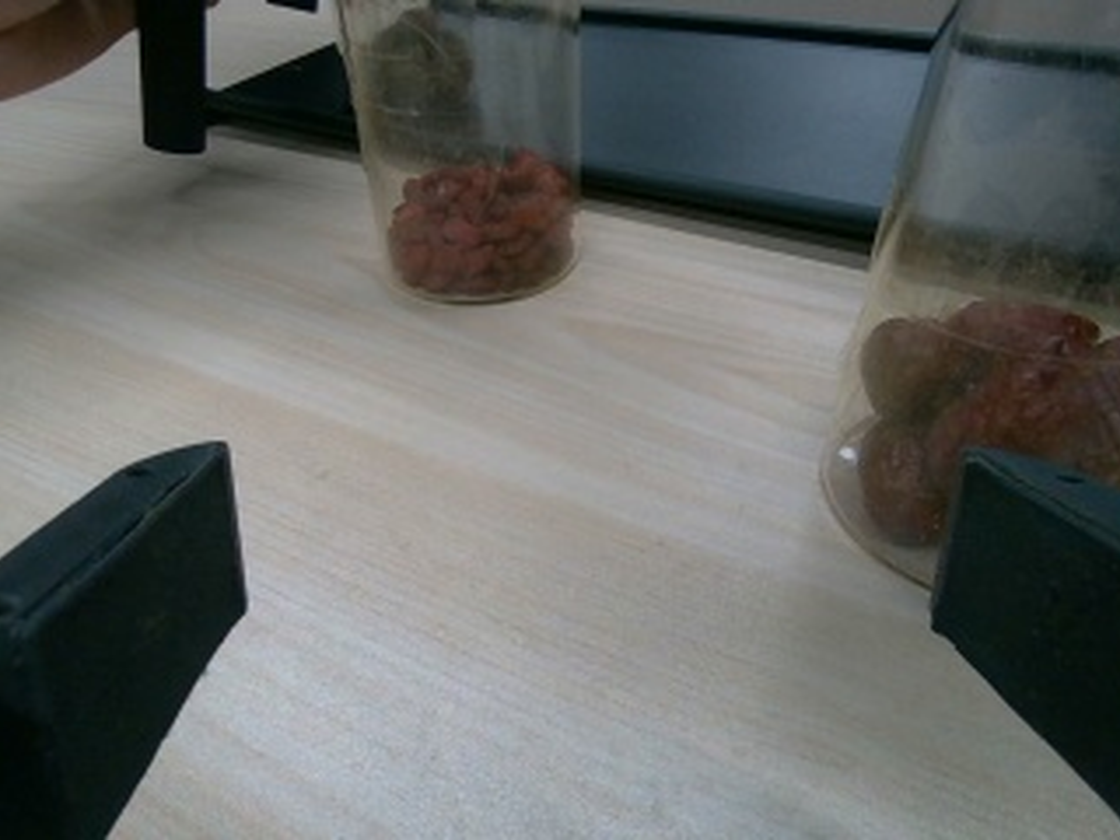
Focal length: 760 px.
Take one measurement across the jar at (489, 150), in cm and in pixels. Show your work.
Real size ≈ 6.2 cm
Edge pixels: (362, 150), (575, 150)
Apparent size = 575 - 362 = 213 px
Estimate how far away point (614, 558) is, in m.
0.159
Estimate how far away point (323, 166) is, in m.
0.324
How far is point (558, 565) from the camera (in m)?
0.158
